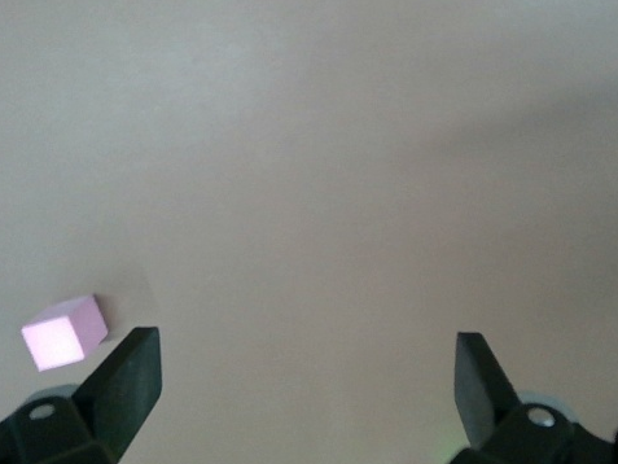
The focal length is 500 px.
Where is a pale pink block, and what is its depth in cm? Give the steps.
Pixel: (70, 329)
Endpoints: (54, 306), (76, 360)
Size in the image = √((76 - 54)² + (360 - 306)²) = 58 px
Physical size ≈ 7.3 cm
Depth = focal length · physical size / size in the image = 500 · 7.3 / 58 = 62.9 cm
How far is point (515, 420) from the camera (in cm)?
10.7
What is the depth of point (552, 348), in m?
0.665
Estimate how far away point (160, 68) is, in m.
0.596
